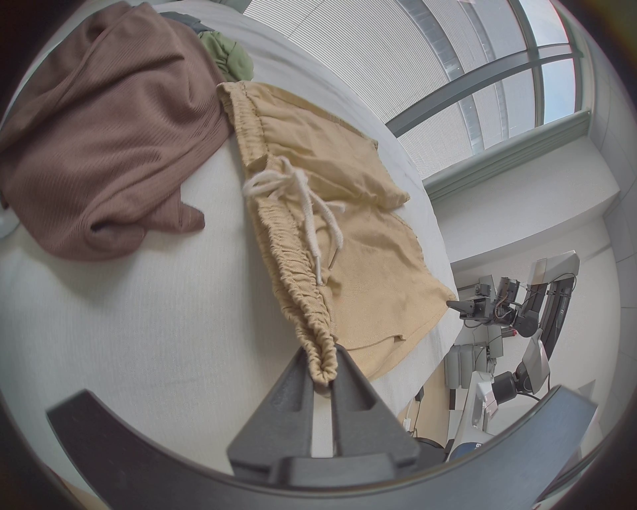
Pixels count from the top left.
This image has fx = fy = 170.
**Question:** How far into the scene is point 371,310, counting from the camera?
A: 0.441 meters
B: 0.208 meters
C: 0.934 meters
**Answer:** B

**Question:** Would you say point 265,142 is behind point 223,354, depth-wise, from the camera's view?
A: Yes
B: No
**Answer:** A

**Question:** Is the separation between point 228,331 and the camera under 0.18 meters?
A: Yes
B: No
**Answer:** A

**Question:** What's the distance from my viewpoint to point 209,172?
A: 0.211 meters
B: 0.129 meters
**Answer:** B

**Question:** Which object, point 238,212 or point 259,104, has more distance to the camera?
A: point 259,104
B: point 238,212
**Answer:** A

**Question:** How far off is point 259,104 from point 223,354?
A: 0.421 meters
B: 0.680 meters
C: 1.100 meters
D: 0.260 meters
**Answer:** D

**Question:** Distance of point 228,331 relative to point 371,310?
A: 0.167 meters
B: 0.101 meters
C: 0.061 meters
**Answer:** A

